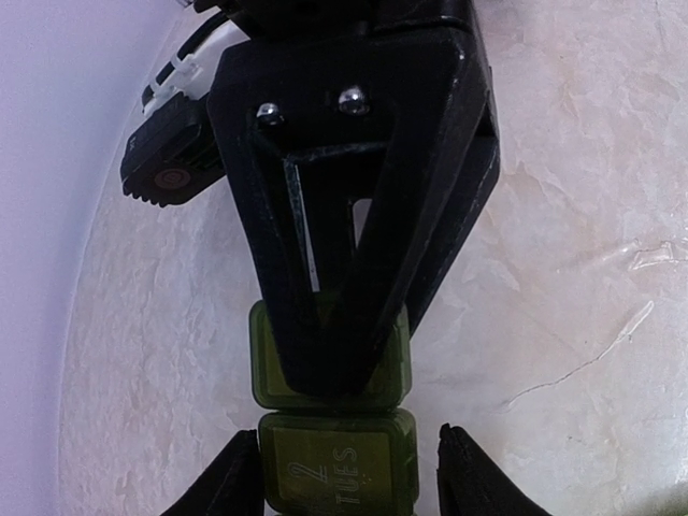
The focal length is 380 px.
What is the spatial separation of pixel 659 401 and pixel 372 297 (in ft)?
0.434

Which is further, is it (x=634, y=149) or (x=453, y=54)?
(x=634, y=149)

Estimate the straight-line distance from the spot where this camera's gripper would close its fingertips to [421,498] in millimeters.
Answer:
86

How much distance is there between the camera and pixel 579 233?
14.4cm

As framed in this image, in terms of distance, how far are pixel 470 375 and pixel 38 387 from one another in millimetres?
545

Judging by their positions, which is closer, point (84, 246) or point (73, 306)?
point (73, 306)

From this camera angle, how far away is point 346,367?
84mm

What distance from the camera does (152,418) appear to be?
0.852ft

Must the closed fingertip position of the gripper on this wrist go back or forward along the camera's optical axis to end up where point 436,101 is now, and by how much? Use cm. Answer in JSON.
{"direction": "back", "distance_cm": 2.5}

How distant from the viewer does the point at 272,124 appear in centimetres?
8.6

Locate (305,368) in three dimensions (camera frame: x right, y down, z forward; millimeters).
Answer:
(-9, 26, 87)

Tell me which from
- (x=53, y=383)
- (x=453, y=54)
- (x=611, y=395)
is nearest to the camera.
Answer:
(x=453, y=54)

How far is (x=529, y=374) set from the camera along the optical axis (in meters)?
0.141

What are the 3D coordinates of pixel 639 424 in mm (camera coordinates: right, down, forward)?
(118, 66, 110)

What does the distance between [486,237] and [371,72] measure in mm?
114

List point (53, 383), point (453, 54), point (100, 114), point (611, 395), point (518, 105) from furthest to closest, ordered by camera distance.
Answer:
point (100, 114), point (53, 383), point (518, 105), point (611, 395), point (453, 54)

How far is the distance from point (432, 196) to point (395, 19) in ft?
0.132

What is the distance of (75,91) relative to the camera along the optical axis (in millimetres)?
417

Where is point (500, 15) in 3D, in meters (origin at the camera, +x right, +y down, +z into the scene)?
(0.098, -0.153, 0.192)

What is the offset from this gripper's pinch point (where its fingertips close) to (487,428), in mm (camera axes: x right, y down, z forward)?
(59, 21, 49)

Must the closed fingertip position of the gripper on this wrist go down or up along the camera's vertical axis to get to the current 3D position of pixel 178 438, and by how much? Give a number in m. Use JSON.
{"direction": "down", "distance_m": 0.080}

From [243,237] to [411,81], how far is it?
0.200 m

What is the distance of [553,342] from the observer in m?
0.139

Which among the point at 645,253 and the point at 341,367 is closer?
the point at 341,367

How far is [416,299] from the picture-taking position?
103 mm

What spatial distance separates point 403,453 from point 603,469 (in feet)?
0.343

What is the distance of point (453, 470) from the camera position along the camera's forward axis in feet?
0.260
